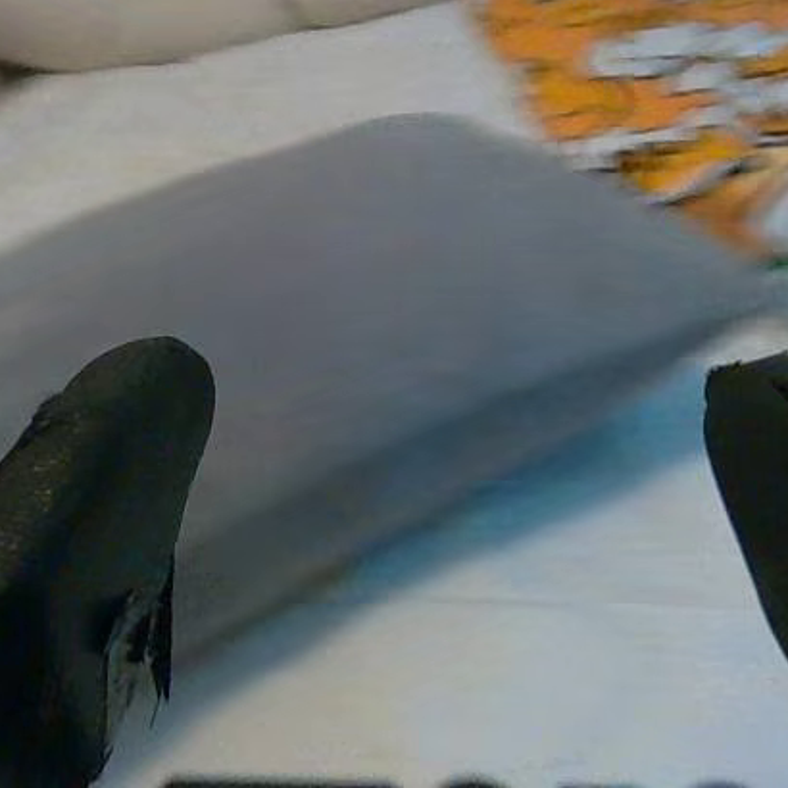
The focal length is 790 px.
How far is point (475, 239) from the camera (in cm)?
32.5
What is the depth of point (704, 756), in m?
0.292
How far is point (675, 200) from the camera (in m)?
0.501
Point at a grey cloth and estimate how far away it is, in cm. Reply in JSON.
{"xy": [416, 302], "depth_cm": 30.3}
